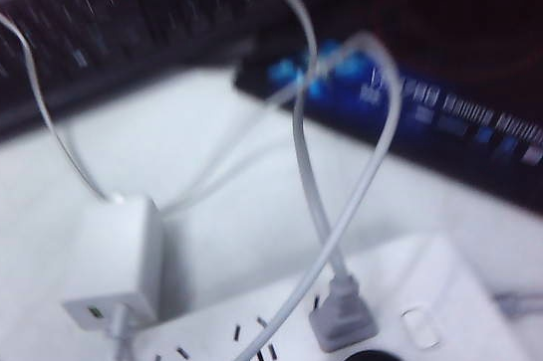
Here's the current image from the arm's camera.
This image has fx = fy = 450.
width (the charger near (115, 266)) = 5.0 cm.
real distance the keyboard near (103, 27) to the charger near (115, 266) = 21.0 cm.
nearer the camera, the charger near (115, 266) or the keyboard near (103, 27) = The charger.
